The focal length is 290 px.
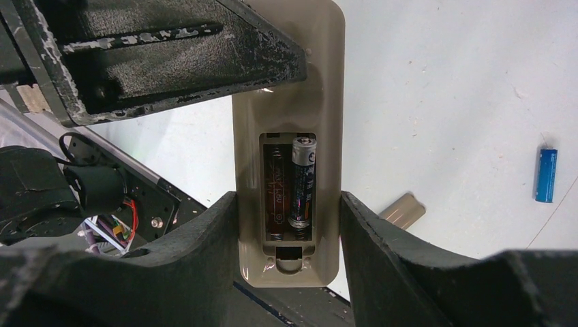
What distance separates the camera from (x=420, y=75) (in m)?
0.264

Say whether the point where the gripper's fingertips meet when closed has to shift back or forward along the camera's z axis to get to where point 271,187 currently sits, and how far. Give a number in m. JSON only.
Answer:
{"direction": "back", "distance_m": 0.025}

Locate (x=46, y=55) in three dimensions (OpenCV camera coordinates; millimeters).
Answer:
(-73, -33, 87)

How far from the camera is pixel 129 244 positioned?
39.6cm

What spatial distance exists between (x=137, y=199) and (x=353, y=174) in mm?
279

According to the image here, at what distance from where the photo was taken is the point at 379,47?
0.901 feet

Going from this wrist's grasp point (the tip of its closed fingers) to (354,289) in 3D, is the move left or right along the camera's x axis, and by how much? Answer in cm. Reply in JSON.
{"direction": "right", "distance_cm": 2.5}

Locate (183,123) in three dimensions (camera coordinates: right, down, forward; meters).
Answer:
(-0.131, -0.050, 0.357)

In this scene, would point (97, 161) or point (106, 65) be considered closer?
point (106, 65)

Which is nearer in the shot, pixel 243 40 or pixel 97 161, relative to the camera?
pixel 243 40

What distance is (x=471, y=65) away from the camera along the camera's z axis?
0.250 meters

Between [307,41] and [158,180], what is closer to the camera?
[307,41]

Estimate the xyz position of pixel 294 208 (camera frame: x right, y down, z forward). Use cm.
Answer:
(0.1, 1.8, 12.4)

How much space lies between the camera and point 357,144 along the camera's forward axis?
0.288m

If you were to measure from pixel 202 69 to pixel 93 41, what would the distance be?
0.113 ft

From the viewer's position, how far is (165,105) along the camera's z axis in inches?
4.20

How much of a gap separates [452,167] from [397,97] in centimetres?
8.0

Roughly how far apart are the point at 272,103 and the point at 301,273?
0.250 feet

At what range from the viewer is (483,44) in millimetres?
246

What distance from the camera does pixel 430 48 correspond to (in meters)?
0.260

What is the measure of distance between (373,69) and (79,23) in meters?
0.240

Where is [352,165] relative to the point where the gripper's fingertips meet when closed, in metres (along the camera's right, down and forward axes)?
(0.061, -0.016, 0.142)

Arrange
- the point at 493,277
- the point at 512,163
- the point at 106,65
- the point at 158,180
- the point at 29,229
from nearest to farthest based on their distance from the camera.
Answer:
the point at 493,277 → the point at 106,65 → the point at 512,163 → the point at 29,229 → the point at 158,180

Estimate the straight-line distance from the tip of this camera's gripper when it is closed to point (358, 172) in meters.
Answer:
0.155

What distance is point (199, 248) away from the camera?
0.080 m

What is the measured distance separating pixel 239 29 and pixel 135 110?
47 millimetres

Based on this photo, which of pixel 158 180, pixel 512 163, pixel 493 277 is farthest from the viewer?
pixel 158 180
